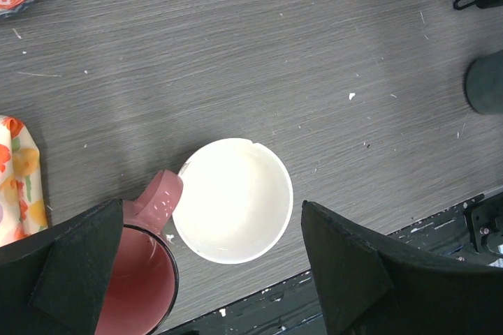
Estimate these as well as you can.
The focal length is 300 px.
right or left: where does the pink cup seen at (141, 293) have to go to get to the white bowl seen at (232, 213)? right
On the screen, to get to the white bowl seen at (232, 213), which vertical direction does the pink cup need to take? up
